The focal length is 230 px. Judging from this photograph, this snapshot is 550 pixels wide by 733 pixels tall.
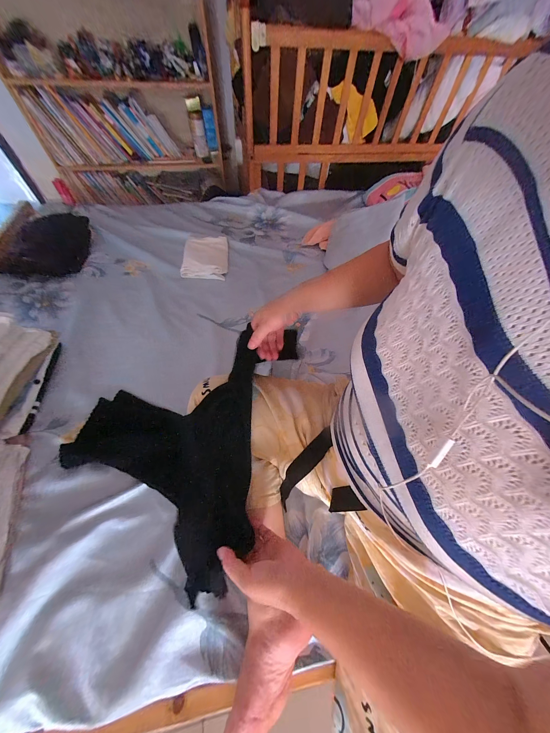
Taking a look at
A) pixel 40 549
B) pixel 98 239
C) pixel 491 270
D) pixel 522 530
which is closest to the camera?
pixel 522 530

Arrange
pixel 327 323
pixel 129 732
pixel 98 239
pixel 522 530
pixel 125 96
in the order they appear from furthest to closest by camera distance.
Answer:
pixel 125 96
pixel 98 239
pixel 327 323
pixel 129 732
pixel 522 530

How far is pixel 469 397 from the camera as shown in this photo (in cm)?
17.3

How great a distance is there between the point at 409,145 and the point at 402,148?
35 mm

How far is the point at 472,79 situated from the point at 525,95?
1334 mm

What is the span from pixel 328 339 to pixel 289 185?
1.061 m

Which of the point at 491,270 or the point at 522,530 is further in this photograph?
the point at 491,270

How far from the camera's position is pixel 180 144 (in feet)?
3.827

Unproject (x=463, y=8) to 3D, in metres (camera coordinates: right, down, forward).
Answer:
(0.640, -1.212, 0.784)

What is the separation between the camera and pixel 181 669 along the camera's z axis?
35.3 cm

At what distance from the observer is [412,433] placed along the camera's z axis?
0.210 meters

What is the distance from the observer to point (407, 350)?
0.226 m

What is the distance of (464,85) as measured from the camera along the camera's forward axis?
894 millimetres

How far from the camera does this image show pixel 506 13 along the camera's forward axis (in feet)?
2.580

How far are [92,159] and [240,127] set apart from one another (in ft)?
2.744

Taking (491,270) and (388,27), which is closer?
(491,270)

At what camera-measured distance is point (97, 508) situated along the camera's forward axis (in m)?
0.451

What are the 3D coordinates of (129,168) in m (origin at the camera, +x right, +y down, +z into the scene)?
(-0.764, -1.042, 1.218)

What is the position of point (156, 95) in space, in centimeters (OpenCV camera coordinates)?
(-51.0, -116.4, 99.3)

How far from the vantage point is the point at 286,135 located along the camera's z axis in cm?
91.3

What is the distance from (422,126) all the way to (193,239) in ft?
3.545

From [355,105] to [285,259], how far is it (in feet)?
2.188

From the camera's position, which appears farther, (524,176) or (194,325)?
(194,325)
